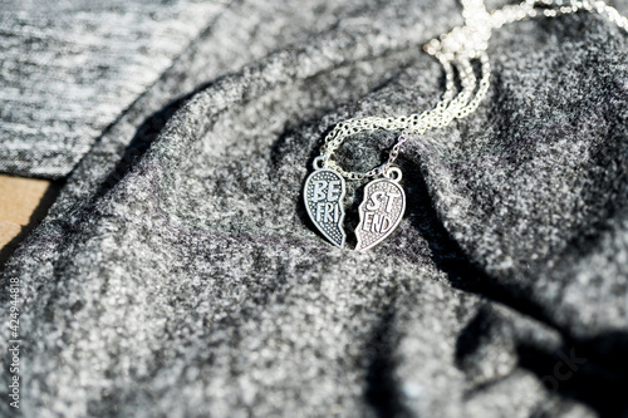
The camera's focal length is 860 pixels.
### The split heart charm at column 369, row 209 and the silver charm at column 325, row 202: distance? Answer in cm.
approx. 1.3 centimeters

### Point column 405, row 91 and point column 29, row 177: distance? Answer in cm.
approx. 12.2 centimeters

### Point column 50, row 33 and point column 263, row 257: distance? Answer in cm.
approx. 11.8 centimeters

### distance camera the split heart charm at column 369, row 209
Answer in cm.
approx. 24.2 centimeters

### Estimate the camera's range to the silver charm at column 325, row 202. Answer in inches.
approx. 9.7 inches

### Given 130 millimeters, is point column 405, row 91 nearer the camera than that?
no

